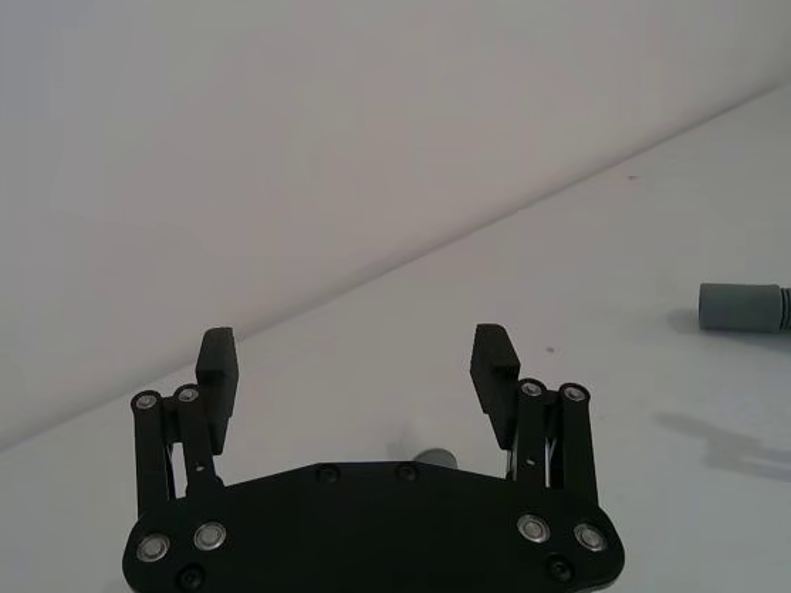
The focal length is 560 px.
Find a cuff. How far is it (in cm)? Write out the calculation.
Location: (742, 307)
Edge pixels: (743, 334), (745, 284)
Size in the image = sqrt((745 - 743)**2 + (334 - 284)**2) = 50 px
Actual size ~ 3.2 cm
Distance = focal length * actual size / size in the image = 560 * 3.2 / 50 = 35.8 cm
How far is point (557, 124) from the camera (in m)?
0.56
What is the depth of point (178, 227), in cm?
44.5
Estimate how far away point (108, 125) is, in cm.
39.2
